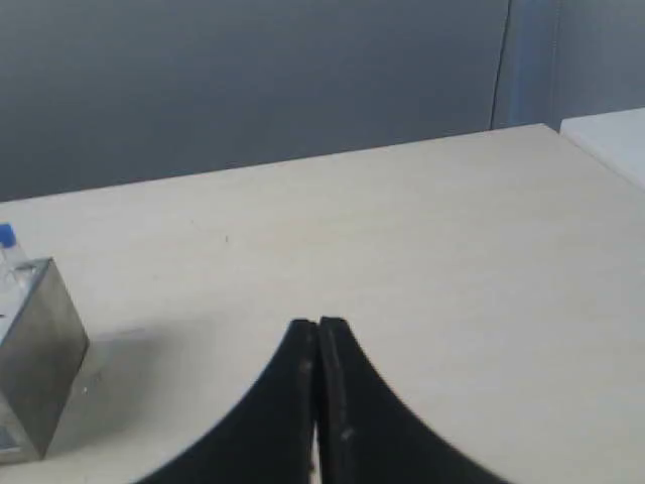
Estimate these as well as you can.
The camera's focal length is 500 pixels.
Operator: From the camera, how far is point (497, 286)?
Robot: about 42.1 centimeters
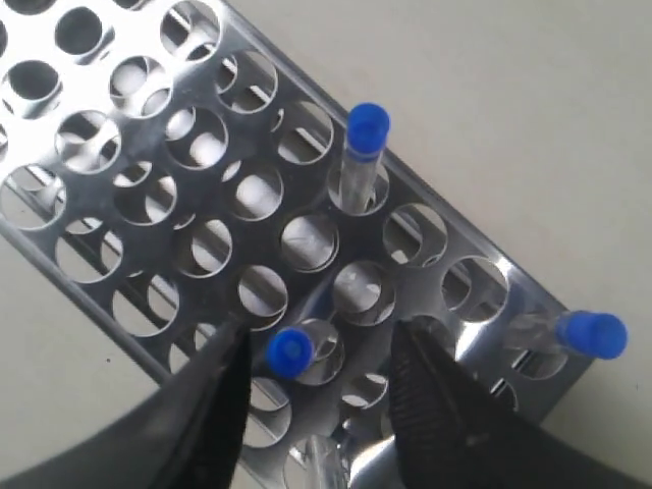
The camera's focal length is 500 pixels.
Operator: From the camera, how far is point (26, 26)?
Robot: about 17.6 centimeters
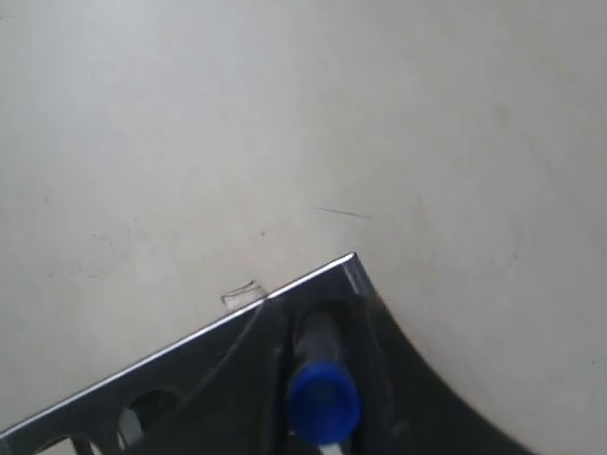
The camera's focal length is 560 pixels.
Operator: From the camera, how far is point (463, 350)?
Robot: about 23.9 centimeters
